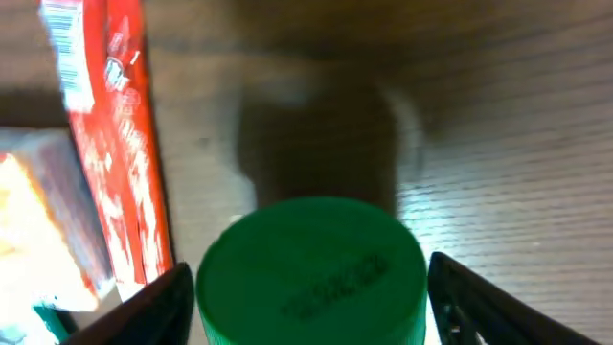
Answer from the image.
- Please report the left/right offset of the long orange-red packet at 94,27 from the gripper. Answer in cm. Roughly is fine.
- Left by 7 cm
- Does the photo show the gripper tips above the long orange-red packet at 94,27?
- No
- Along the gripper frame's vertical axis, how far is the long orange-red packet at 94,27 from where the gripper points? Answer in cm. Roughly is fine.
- Up by 7 cm
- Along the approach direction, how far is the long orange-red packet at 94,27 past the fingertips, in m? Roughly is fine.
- About 0.04 m
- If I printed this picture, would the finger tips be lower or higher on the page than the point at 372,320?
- Higher
